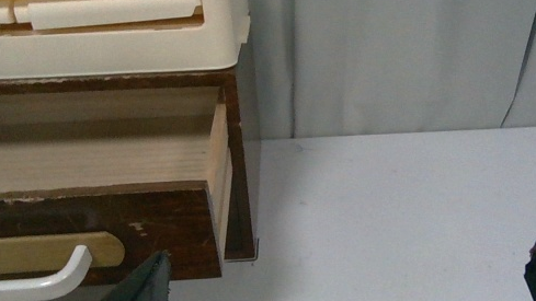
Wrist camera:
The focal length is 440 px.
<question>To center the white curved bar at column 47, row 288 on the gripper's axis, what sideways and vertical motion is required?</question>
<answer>Left by 15.2 centimetres and down by 12.2 centimetres</answer>
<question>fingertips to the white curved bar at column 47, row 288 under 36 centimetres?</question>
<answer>Yes</answer>
